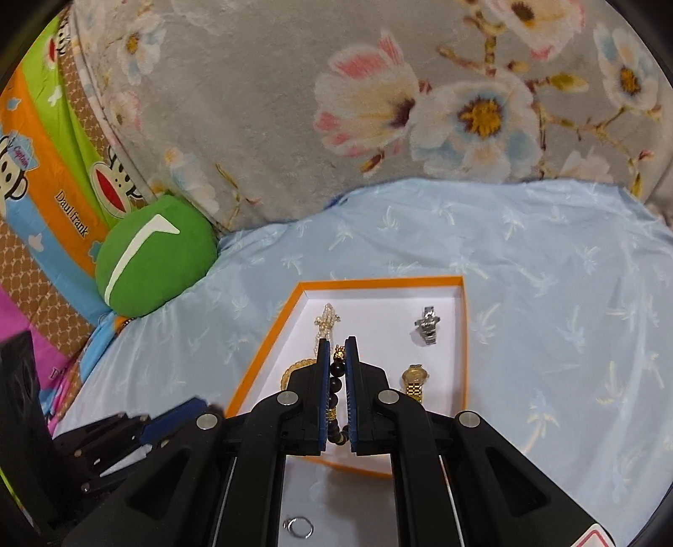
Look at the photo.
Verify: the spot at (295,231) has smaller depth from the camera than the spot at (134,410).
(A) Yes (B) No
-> B
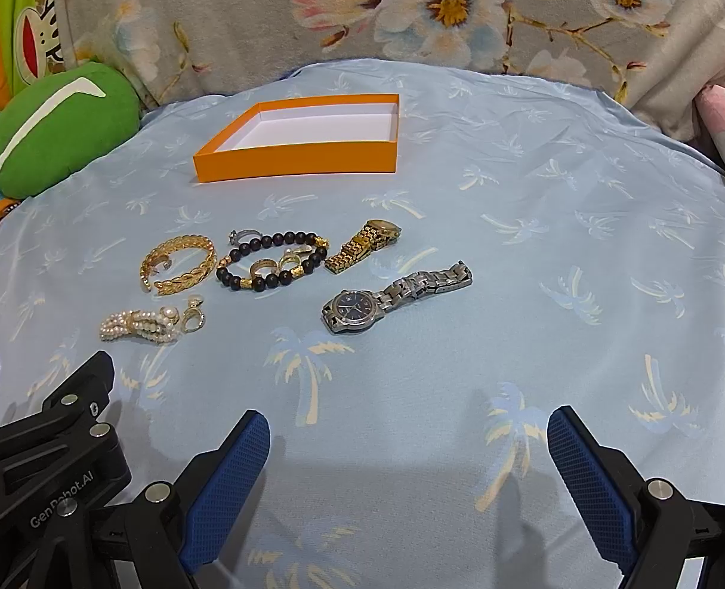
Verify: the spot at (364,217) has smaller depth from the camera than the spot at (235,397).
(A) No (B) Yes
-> A
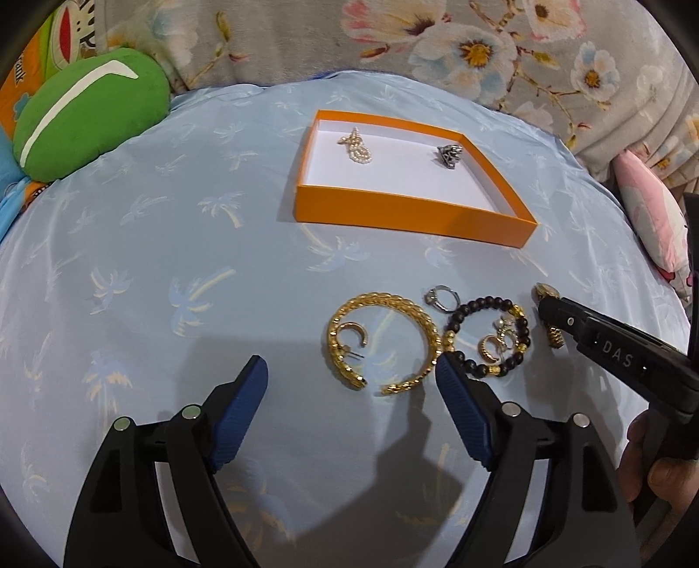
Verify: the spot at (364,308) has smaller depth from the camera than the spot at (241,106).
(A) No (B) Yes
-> B
